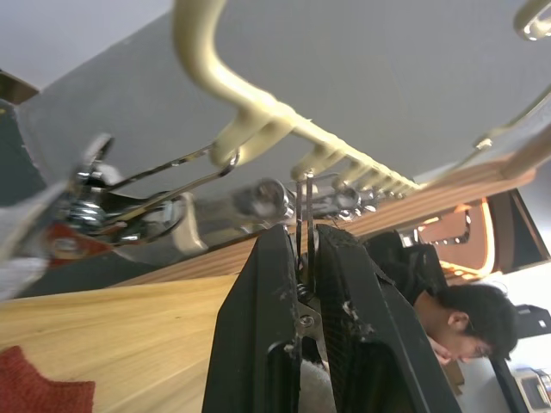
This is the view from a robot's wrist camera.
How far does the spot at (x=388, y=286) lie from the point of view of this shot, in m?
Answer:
0.072m.
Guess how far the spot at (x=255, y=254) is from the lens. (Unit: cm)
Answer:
7.9cm.
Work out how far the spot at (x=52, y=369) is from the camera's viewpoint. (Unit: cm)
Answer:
24.7cm.
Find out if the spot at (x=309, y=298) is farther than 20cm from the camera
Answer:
No.
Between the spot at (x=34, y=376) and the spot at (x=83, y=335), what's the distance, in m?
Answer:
0.045m.
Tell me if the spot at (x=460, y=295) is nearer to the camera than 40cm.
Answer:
No.
